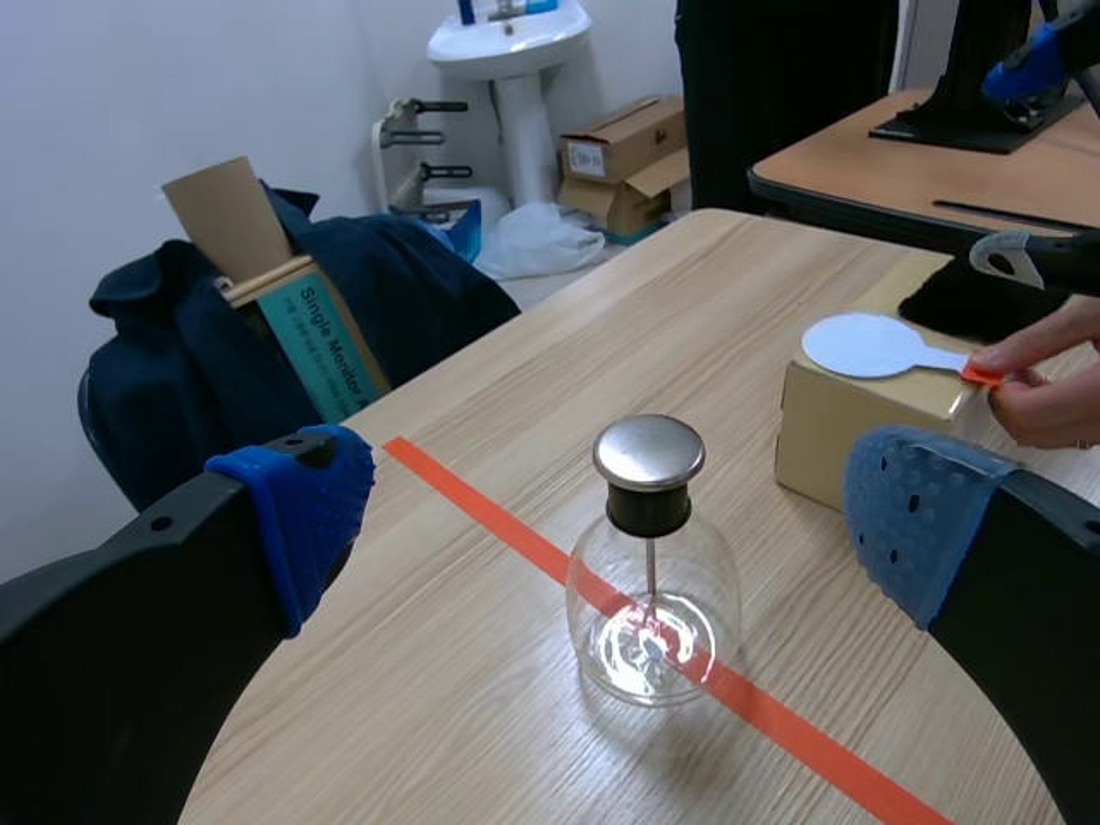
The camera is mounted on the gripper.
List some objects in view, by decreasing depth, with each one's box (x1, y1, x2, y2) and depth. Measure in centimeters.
1. brown cardboard box: [559, 150, 689, 242]; 232.8 cm
2. white plastic bag: [476, 203, 605, 280]; 229.9 cm
3. brown cardboard box: [562, 96, 688, 184]; 217.4 cm
4. white pedestal sink: [428, 0, 591, 206]; 206.9 cm
5. black cloth: [675, 0, 899, 213]; 116.2 cm
6. black monitor stand: [870, 0, 1081, 155]; 84.8 cm
7. brown cardboard box: [163, 158, 390, 423]; 61.8 cm
8. dark blue jacket: [81, 194, 517, 509]; 58.7 cm
9. black cloth: [897, 258, 1069, 344]; 42.1 cm
10. brown cardboard box: [775, 254, 988, 510]; 41.3 cm
11. orange tape strip: [961, 363, 1004, 388]; 37.3 cm
12. clear glass bottle: [567, 414, 741, 706]; 32.7 cm
13. orange tape strip: [385, 438, 950, 825]; 31.9 cm

